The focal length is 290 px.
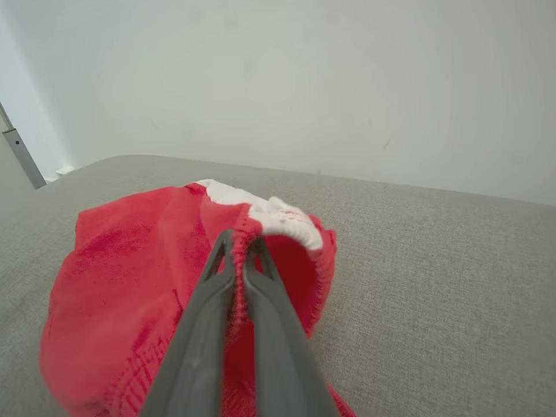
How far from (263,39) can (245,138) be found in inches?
7.52

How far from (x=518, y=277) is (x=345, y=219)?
0.471 ft

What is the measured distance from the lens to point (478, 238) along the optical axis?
264mm

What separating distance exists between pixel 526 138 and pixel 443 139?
103 mm

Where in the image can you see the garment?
[127,289]

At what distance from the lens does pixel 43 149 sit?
0.984 metres

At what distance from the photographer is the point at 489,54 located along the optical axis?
0.409 m

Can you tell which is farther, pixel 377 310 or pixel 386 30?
pixel 386 30

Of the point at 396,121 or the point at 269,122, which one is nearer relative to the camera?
the point at 396,121

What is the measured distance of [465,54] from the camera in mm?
419

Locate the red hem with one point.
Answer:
(240, 266)

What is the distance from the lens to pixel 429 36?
428mm

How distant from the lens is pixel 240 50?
553 mm

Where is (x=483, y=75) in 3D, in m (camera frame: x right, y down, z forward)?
(0.283, -0.183, 0.421)

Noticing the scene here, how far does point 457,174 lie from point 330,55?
28.5 centimetres

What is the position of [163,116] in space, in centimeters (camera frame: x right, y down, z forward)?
(-29.5, -23.8, 71.4)

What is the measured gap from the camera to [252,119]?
1.996 feet

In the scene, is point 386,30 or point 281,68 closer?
point 386,30

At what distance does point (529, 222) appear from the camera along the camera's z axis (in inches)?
11.22
